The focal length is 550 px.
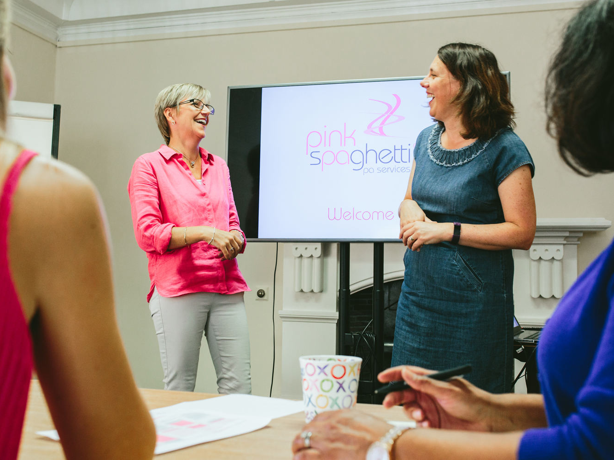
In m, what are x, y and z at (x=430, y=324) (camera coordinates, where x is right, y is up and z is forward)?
(0.32, -0.24, 1.43)

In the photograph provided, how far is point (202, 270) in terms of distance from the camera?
200 cm

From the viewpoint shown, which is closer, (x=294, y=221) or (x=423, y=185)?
(x=423, y=185)

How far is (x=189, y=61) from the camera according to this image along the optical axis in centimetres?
384

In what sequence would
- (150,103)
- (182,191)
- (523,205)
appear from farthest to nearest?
(150,103)
(182,191)
(523,205)

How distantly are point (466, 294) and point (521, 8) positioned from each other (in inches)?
103

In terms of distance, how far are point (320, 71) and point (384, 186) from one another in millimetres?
1346

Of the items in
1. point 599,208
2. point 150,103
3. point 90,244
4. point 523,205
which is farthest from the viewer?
point 150,103

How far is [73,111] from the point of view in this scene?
402 cm

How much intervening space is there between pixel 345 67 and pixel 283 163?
1.16m

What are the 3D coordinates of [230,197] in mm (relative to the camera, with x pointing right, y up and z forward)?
(-326, 138, 2336)

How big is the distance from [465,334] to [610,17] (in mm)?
1005

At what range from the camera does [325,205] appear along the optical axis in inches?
105

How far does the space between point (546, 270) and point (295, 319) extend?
1.45 m

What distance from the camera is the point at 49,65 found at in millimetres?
4026

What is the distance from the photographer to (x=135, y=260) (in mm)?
3804

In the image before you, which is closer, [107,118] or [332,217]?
[332,217]

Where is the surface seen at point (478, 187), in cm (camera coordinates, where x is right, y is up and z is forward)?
(44, 11, 143)

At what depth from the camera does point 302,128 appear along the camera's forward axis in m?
2.73

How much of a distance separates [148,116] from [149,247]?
83.8 inches

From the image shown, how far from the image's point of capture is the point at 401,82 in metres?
2.62

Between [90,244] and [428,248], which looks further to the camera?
[428,248]

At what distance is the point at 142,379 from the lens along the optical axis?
382 cm
